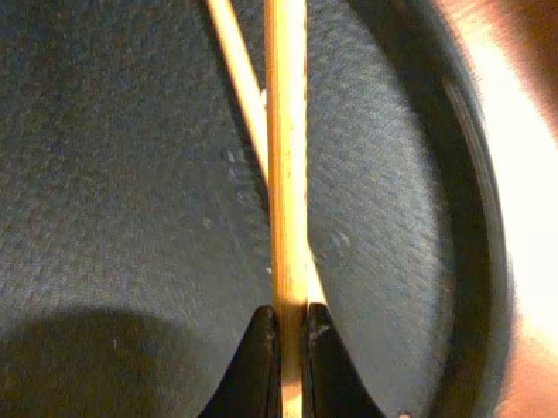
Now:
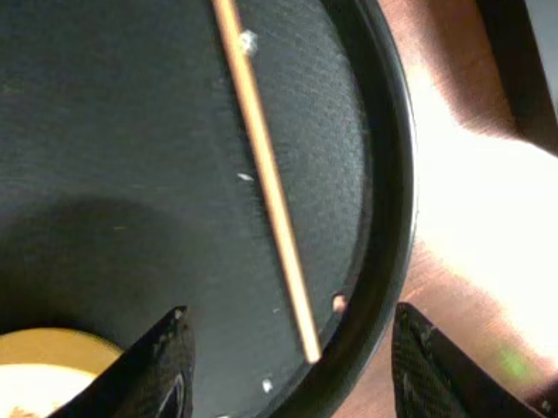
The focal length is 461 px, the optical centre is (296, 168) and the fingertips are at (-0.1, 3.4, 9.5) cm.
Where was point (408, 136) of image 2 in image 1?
[499, 224]
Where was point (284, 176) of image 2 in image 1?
[329, 270]
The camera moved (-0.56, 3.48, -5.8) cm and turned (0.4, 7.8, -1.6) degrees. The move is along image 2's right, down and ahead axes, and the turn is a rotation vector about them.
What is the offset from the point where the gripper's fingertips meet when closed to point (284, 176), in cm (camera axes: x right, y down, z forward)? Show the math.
Same point in image 1: (329, 270)
Lens distortion: small
Corrected for the turn = (329, 270) rotated by (-0.4, -7.8, 1.6) degrees = (263, 273)
Parallax in y = 273 - 176 = 97 px
Pixels from centre = 273 - 168 = 105 px
Depth = (focal length * move down - pixels from centre * move ahead) / parallax = (461 * 3.48 - 105 * (-5.8)) / 97 = (1604.28 - (-609)) / 97 = 2213.28 / 97 = 22.8 cm
Right of the camera = (x - centre x) * depth / focal length = (284 - 296) * 22.8 / 461 = -0.6 cm
Down from the camera = (y - centre y) * depth / focal length = (176 - 168) * 22.8 / 461 = 0.4 cm
From the fingertips = (right, down, depth) - fingertips = (-0.6, 0.4, 22.8) - (-0.1, 3.4, 9.5) = (-0.5, -3.0, 13.3) cm
Would closing now pinch that exact spot? no
